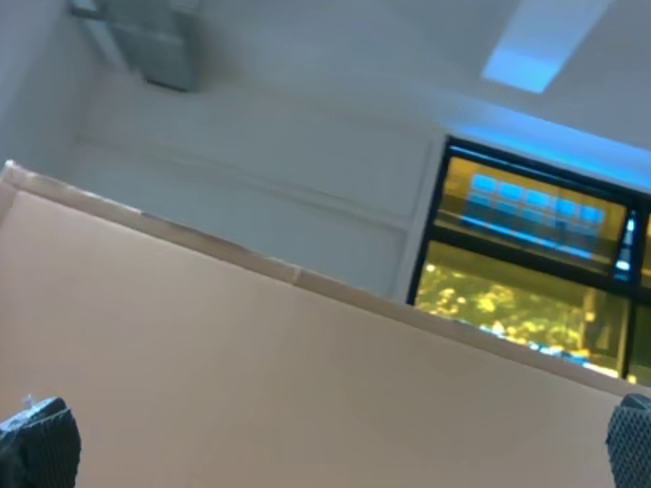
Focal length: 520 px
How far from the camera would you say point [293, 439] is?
The camera is 82.1 centimetres from point [293, 439].
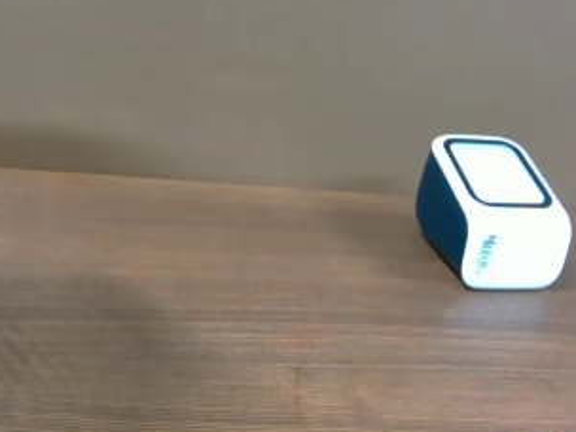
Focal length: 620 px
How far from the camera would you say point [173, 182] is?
The camera is 60.7 centimetres from point [173, 182].
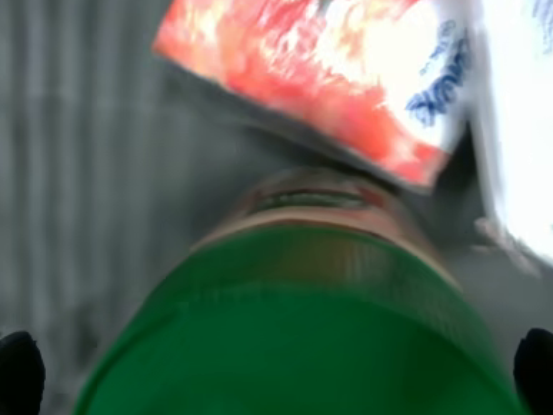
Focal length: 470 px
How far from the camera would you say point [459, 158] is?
The camera is 13.0 centimetres from point [459, 158].
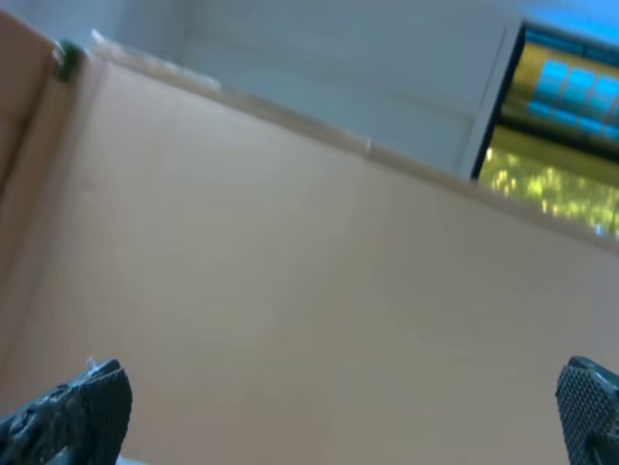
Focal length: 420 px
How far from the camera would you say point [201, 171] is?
The camera is 74.9 centimetres from point [201, 171].
